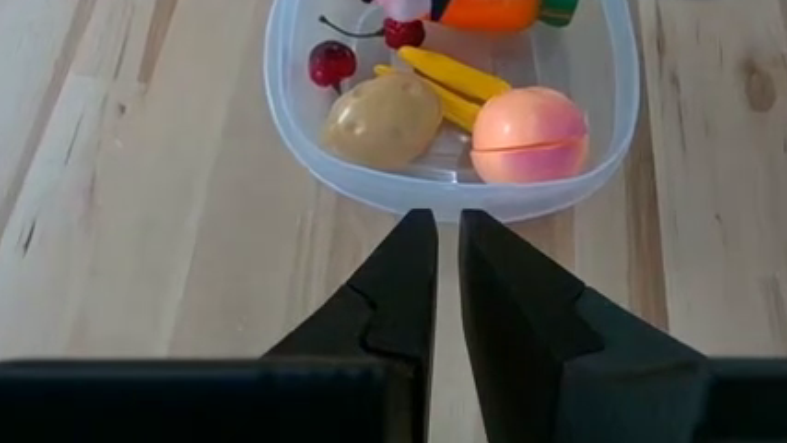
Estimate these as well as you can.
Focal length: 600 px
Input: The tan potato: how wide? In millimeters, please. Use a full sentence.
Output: The tan potato is roughly 46 millimeters across.
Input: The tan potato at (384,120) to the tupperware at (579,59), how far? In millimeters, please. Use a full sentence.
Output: Going straight from the tan potato at (384,120) to the tupperware at (579,59) covers 133 millimeters.
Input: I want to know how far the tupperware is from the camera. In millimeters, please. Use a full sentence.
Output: Along the camera's viewing axis, the tupperware is 339 millimeters out.
